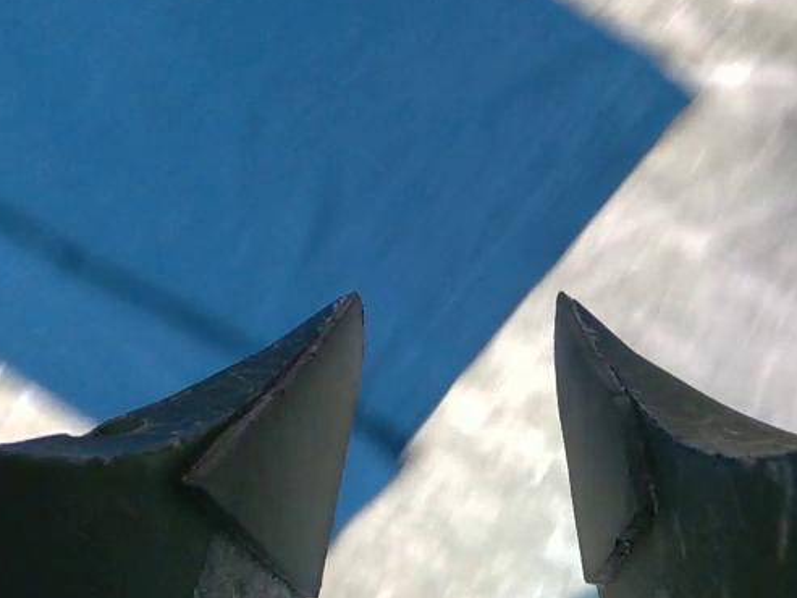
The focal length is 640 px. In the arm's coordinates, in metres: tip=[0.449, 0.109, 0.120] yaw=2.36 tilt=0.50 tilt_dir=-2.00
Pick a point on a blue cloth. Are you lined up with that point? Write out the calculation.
Blue cloth: at (248, 97)
Spot straight below the gripper: (517, 171)
Offset right in the image ≈ -0.108 m
Offset up in the image ≈ 0.025 m
Image right, in the arm's axes = (cos(yaw), sin(yaw)) = (cos(2.36), sin(2.36)) = (-0.710, 0.704)
Image up, in the arm's axes = (-sin(yaw), cos(yaw)) = (-0.704, -0.710)
Move = offset right × image right + offset up × image up = -0.108 × (-0.710, 0.704) + 0.025 × (-0.704, -0.710) = (0.059, -0.094) m
Target = tip + move = (0.449, 0.109) + (0.059, -0.094) = (0.508, 0.015) m
Distance to move = √(0.059² + (-0.094)²) = 0.111 m
Lined up (within 0.02 m)? 0.111 ≥ 0.02, so no
